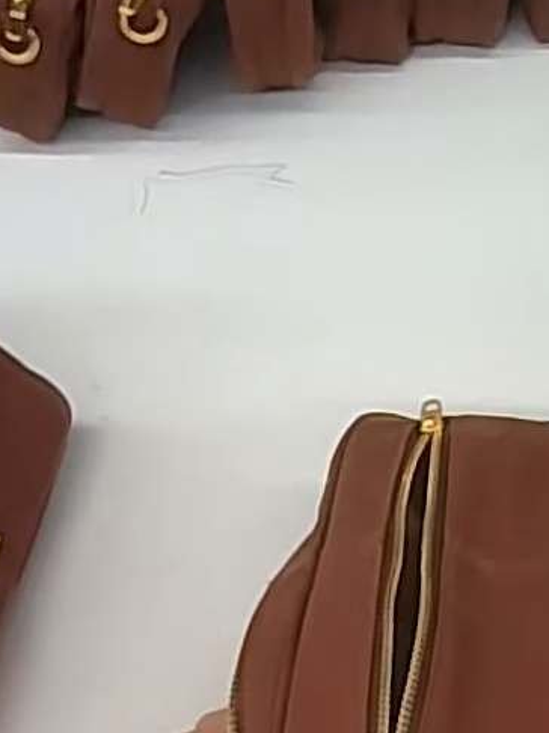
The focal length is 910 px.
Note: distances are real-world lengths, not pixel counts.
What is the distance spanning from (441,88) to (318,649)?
419mm

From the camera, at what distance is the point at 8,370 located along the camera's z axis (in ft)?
1.317

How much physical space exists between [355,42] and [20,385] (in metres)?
0.321

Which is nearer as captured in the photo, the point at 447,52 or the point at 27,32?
the point at 27,32

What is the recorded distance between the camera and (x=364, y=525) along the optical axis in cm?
27.1

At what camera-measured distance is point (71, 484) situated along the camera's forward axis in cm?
41.6

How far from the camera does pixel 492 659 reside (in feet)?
0.737

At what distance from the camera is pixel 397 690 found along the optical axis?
0.713 ft

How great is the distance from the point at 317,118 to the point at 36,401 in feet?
0.868

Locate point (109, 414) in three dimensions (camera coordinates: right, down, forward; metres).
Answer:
(-0.077, 0.025, 0.449)

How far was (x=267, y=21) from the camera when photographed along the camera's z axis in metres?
0.533

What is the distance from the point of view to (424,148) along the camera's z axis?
1.804ft

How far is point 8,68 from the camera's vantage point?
1.792 feet

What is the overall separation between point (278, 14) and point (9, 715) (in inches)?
15.12

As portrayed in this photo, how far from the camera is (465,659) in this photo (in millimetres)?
225

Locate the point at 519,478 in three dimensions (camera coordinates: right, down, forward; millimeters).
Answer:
(81, 37, 289)

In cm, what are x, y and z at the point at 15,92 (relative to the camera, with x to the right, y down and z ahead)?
(-14.0, -14.8, 55.7)

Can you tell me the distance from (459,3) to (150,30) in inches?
7.29

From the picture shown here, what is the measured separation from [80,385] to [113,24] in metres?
0.199
